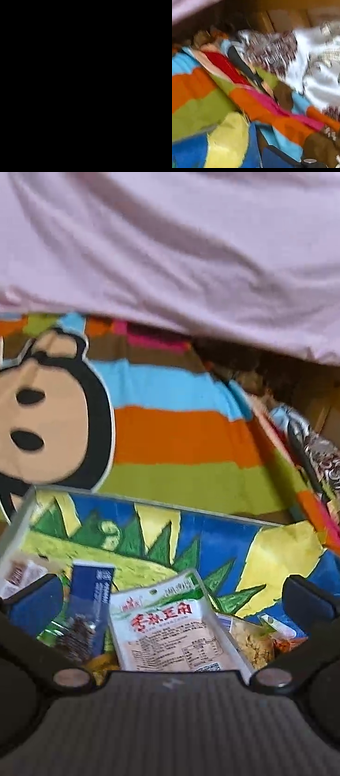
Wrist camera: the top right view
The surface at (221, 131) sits 0.387 metres from the camera.
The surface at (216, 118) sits 0.447 metres from the camera.
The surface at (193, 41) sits 0.648 metres from the camera.
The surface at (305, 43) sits 0.403 metres from the camera.
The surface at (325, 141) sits 0.254 metres from the camera.
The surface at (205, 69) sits 0.499 metres from the camera.
